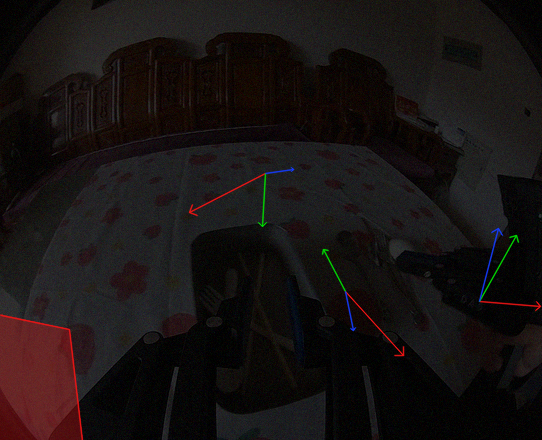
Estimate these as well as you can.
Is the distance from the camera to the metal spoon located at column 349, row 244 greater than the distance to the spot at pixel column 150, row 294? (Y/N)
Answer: Y
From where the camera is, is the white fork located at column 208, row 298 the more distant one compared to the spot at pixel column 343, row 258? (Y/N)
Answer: N
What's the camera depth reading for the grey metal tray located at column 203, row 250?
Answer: Relative to the camera, the grey metal tray located at column 203, row 250 sits at a depth of 26.2 cm.
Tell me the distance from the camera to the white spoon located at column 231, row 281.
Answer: The z-distance from the camera to the white spoon located at column 231, row 281 is 25.2 cm.
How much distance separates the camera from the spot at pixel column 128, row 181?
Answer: In this image, the depth of the spot at pixel column 128, row 181 is roughly 43.7 cm.
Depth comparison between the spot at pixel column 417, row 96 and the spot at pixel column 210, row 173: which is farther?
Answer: In this photo, of the spot at pixel column 417, row 96 and the spot at pixel column 210, row 173, the more distant one is the spot at pixel column 417, row 96.
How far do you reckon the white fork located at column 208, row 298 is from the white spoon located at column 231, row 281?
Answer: From the white fork located at column 208, row 298 to the white spoon located at column 231, row 281 it is 3.9 cm.
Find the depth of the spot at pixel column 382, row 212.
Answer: In camera coordinates, the spot at pixel column 382, row 212 has a depth of 41.4 cm.
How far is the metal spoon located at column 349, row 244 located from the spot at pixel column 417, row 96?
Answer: The vector from the metal spoon located at column 349, row 244 to the spot at pixel column 417, row 96 has a length of 201.9 cm.
